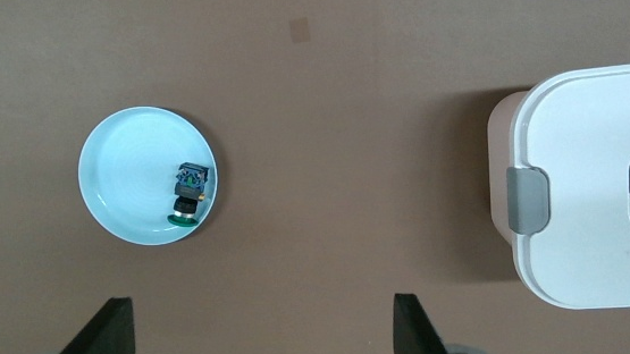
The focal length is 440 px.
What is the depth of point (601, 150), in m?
0.409
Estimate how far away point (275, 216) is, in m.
0.588
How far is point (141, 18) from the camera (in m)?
0.566
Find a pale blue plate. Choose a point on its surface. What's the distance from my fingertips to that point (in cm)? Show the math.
Where the fingertips would meet: at (266, 303), depth ≈ 16.4 cm
Pale blue plate: at (135, 150), depth ≈ 58.4 cm
Forward = object depth - fingertip depth = 58.4 - 16.4 = 42.0 cm
Right of the fingertips ≈ -20.1 cm
Down from the fingertips ≈ -4.5 cm
Total distance = √(forward² + right² + down²) = √(42.0² + (-20.1)² + (-4.5)²) = 46.8 cm
